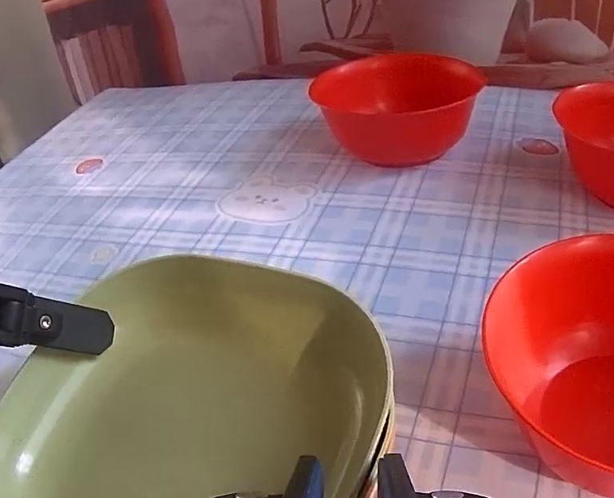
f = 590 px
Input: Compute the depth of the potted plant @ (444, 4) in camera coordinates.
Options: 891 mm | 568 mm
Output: 568 mm
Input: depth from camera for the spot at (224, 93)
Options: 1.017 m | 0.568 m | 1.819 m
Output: 0.568 m
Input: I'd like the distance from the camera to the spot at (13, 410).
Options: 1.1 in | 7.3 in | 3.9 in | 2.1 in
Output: 7.3 in
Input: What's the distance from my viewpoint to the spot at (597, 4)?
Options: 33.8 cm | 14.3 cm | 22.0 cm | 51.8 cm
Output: 51.8 cm
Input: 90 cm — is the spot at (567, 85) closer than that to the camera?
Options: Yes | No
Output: Yes
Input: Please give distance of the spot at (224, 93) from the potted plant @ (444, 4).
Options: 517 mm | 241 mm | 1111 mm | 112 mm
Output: 241 mm
